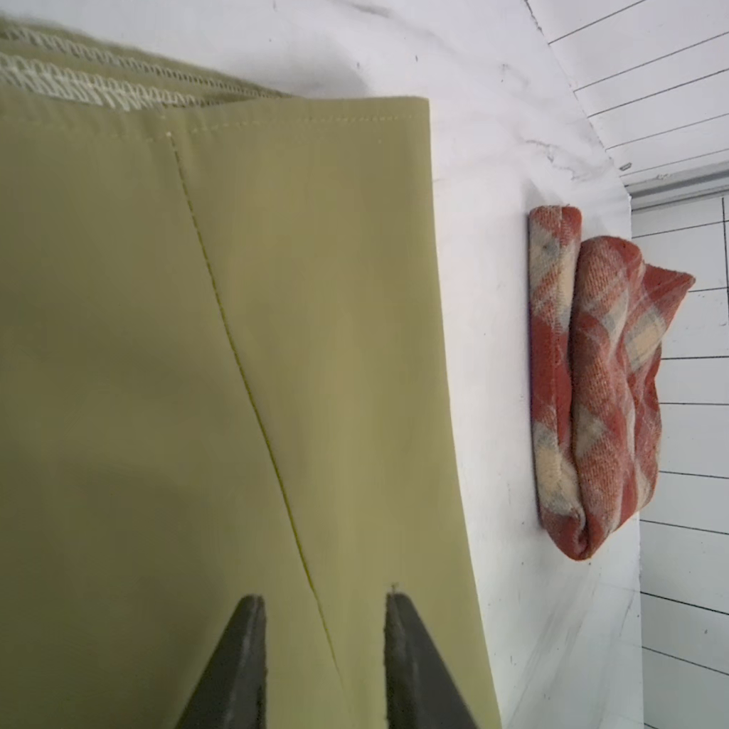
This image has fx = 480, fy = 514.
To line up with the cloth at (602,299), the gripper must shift right.
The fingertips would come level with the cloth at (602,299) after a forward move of 23.4 centimetres.
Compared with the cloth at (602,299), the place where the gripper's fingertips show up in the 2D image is lower.
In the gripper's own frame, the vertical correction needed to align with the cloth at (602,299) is 3.1 centimetres down.
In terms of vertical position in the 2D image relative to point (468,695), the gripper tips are further up.
